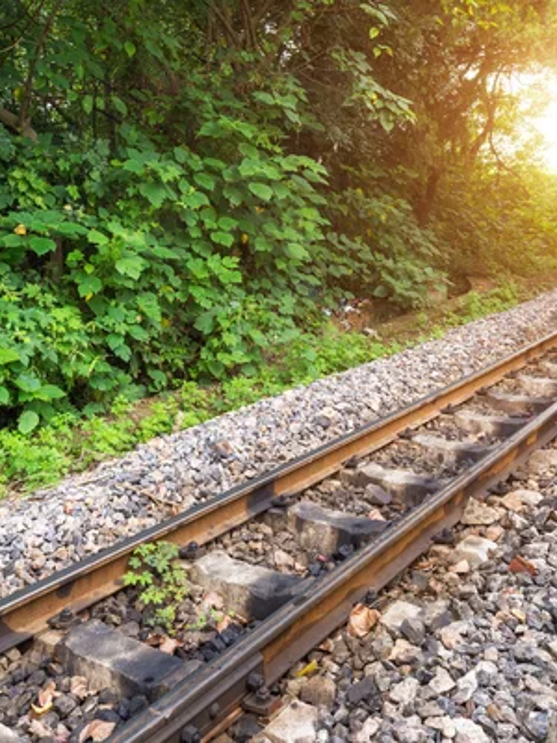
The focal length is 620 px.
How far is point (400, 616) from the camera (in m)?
2.881
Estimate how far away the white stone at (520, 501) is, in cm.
401.2
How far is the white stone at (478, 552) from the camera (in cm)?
340.8
